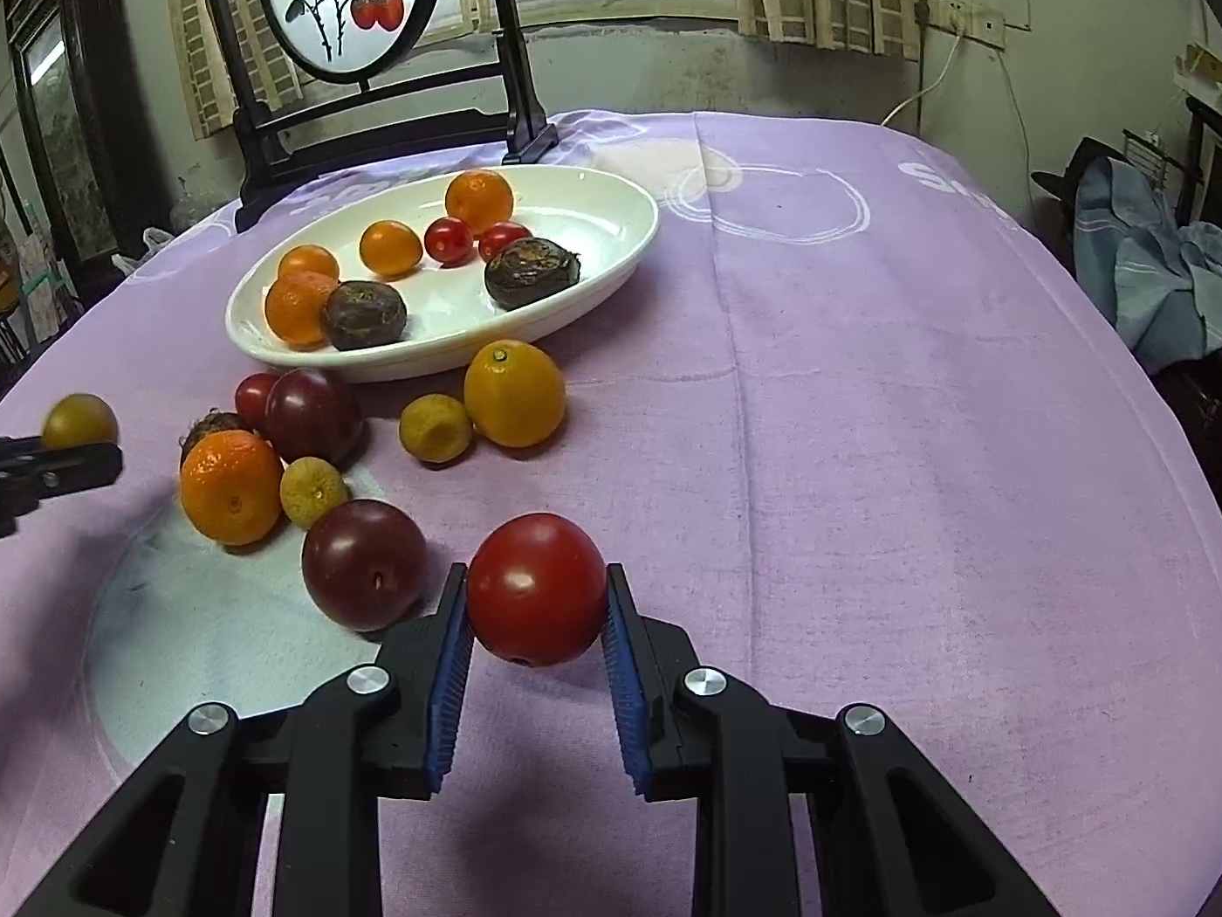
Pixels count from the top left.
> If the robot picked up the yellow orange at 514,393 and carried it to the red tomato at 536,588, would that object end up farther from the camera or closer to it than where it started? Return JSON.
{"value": "closer"}
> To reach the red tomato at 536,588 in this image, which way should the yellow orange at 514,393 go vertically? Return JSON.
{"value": "down"}
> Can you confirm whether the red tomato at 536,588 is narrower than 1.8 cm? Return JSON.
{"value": false}
